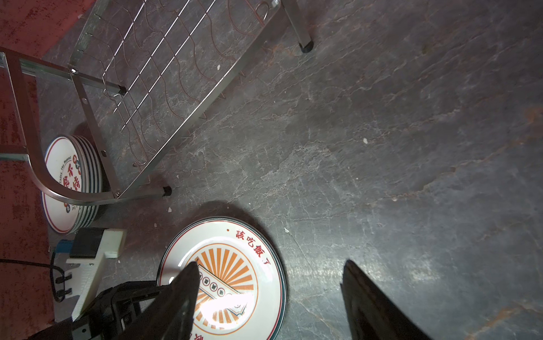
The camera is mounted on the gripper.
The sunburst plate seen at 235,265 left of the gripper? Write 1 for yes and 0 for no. 1
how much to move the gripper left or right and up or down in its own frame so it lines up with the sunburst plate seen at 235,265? 5.0 centimeters left / 15.7 centimeters down
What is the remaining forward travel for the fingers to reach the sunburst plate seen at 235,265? 12.6 centimeters
